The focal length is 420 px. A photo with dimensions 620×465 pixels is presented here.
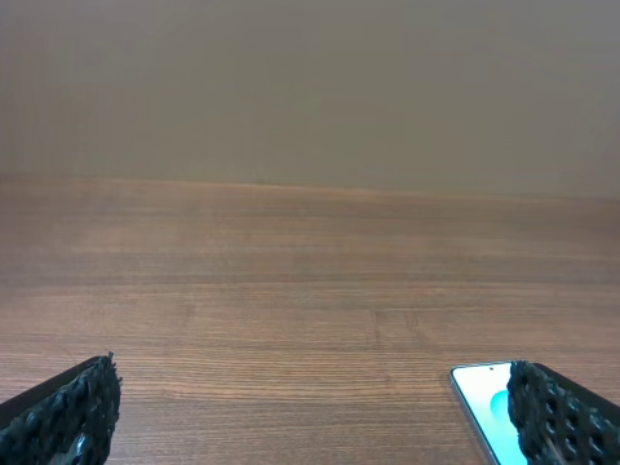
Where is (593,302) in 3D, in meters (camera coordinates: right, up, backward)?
(0.285, -0.071, -0.408)

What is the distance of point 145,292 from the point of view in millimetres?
387

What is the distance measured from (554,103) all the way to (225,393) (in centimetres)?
56.4

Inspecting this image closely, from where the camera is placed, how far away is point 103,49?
0.517m

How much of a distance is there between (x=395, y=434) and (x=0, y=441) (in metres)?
0.255

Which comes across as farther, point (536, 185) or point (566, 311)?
point (536, 185)

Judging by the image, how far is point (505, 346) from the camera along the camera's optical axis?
34.9cm

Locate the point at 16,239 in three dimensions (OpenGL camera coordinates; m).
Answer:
(-0.313, -0.008, -0.452)

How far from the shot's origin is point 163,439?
0.862 feet

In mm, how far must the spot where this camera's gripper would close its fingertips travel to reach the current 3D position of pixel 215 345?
258

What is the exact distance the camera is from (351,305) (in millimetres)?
387

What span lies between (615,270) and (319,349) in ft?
1.204

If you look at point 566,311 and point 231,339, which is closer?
point 231,339

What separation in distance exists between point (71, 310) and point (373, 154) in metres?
0.417

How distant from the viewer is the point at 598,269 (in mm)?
464

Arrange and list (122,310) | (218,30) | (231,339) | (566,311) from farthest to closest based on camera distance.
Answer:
(218,30), (566,311), (122,310), (231,339)

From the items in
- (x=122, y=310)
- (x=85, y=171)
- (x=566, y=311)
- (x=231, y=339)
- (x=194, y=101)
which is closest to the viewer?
(x=231, y=339)

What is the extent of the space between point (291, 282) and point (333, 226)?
4.96 inches

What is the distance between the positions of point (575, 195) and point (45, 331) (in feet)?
2.335

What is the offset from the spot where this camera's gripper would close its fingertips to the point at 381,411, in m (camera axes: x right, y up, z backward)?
(0.048, -0.090, -0.193)

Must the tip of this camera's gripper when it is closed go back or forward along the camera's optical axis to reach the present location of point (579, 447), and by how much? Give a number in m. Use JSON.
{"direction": "back", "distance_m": 0.022}

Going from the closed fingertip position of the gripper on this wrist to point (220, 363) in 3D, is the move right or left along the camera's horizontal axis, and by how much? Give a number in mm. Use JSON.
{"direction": "left", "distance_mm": 70}

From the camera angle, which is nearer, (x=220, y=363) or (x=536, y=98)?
(x=220, y=363)

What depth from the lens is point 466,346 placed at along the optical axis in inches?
13.66

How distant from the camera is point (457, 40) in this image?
1.716ft

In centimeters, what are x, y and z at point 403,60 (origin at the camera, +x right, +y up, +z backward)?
(12.1, 22.2, -53.4)

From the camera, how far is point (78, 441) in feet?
0.274
